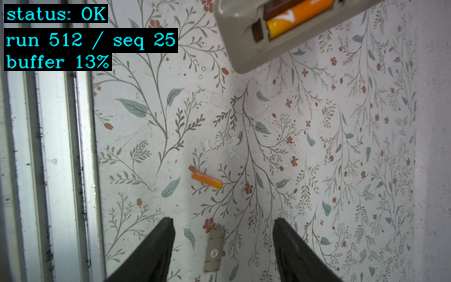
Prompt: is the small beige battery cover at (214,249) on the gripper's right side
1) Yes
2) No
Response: 2)

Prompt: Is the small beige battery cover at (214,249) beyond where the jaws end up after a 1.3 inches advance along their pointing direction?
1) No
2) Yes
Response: 2)

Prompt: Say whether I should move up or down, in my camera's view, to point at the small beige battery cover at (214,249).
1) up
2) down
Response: 2)

